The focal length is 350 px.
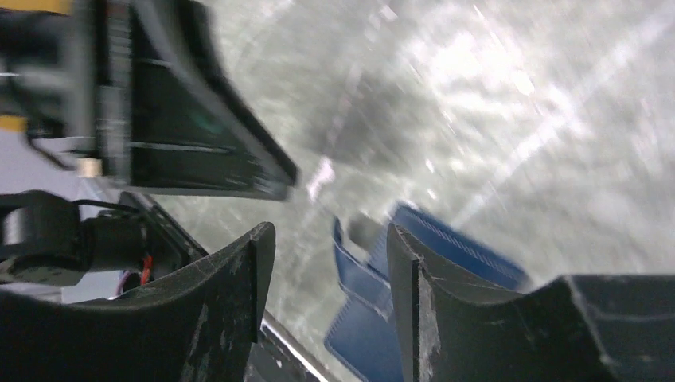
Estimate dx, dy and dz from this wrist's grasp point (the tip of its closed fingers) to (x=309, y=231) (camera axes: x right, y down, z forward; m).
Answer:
(-0.022, 0.015, 0.126)

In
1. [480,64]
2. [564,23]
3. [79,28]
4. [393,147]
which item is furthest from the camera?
[393,147]

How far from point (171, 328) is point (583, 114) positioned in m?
0.20

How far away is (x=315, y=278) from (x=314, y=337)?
44mm

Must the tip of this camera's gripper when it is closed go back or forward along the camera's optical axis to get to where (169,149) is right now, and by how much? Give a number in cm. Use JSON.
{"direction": "forward", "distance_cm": 2.1}

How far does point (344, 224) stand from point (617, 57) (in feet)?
0.60

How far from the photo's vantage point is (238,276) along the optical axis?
10.0 centimetres

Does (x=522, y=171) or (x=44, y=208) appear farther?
(x=44, y=208)

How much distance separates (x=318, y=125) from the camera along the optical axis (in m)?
0.28

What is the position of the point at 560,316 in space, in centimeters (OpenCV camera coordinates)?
(2.3, 1.4, 3.7)

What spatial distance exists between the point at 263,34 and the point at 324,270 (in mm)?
237

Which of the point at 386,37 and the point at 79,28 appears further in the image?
the point at 386,37

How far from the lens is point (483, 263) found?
17.6 centimetres

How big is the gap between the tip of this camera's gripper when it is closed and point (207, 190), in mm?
75

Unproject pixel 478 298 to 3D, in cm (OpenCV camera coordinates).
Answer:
(2.6, 2.1, 6.5)

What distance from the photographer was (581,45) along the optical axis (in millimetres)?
176

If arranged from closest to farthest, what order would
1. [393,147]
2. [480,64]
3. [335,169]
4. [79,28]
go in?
1. [79,28]
2. [480,64]
3. [393,147]
4. [335,169]

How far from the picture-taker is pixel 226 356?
0.296ft

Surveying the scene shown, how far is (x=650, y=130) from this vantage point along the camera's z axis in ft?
0.51

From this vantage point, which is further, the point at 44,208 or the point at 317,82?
the point at 44,208

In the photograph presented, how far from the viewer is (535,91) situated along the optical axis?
0.612ft

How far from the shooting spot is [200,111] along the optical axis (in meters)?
0.17

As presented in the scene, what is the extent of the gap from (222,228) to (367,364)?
0.691 ft

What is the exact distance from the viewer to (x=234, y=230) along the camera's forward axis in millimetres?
335

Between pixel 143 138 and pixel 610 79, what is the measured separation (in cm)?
23.0

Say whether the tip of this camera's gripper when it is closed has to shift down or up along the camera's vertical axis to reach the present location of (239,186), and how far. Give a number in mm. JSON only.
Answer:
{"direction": "up", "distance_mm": 20}

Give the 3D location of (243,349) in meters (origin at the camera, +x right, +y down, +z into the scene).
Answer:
(-0.031, 0.049, 0.105)
